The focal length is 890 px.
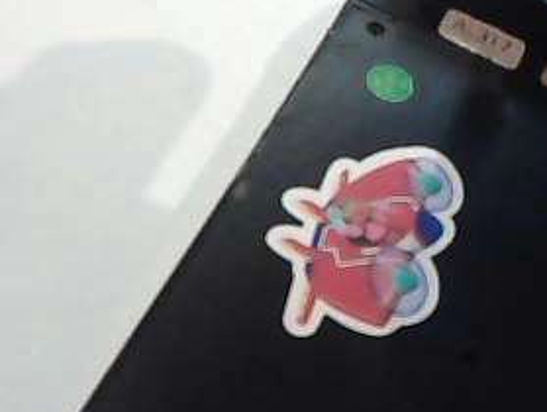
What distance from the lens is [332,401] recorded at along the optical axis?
0.148m

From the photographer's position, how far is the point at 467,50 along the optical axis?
202 mm

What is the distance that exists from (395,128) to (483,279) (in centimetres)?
3.8

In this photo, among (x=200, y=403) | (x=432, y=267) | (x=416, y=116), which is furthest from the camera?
(x=416, y=116)

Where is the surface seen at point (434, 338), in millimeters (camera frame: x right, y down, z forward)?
(29, 24, 159)

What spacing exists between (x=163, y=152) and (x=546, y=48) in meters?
0.091

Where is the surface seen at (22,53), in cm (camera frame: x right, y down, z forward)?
(-5.3, -3.2, 20.6)

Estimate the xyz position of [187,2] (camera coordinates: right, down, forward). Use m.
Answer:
(-0.020, -0.048, 0.224)

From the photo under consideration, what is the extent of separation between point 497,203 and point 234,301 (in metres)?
0.060

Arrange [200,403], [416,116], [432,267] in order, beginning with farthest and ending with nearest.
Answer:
[416,116] → [432,267] → [200,403]

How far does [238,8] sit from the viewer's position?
0.743ft

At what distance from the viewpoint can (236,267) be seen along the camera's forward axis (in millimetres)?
160

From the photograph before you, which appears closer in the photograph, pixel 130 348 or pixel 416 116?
pixel 130 348

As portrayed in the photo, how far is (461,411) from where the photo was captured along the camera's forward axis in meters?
0.151

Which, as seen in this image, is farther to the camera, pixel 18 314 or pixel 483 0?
pixel 483 0

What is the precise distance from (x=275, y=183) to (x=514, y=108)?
60 millimetres

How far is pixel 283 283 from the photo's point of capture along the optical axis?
0.160 meters

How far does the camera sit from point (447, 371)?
155 millimetres

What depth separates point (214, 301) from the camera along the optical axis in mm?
156

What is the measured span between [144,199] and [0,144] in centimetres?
3.0

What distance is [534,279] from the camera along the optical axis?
0.170 meters
